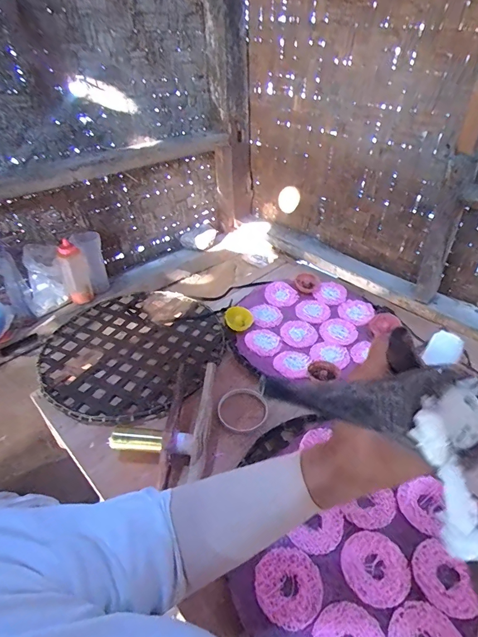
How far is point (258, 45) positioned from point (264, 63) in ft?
0.171

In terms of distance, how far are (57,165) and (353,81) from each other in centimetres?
80.2

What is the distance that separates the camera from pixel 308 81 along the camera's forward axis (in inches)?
40.28

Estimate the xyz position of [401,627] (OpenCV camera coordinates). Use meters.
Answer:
(0.186, 0.354, 0.416)

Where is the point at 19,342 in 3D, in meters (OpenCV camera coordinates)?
(-0.588, 0.065, 0.975)

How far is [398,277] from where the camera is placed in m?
1.067

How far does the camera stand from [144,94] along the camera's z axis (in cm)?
105.5

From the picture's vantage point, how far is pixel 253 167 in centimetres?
127.0

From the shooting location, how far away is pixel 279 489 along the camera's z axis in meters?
0.311

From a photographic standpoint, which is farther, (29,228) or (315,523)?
(29,228)

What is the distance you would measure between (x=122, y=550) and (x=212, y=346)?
0.521m

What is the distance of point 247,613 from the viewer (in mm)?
426

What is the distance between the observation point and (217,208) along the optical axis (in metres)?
1.388

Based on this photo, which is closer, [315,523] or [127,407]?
[315,523]

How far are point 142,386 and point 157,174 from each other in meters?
0.761

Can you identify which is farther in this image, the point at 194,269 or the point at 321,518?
the point at 194,269

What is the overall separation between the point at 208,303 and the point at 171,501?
588 mm

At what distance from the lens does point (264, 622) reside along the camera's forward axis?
1.377ft

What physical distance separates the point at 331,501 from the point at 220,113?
1.203 meters

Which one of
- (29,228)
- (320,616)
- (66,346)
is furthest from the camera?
(29,228)

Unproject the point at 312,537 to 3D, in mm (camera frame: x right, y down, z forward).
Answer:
(99, 295, 490)

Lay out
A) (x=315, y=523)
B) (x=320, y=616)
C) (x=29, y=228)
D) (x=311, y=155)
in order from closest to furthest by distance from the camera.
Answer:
(x=320, y=616) → (x=315, y=523) → (x=29, y=228) → (x=311, y=155)

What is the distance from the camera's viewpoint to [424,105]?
864 mm
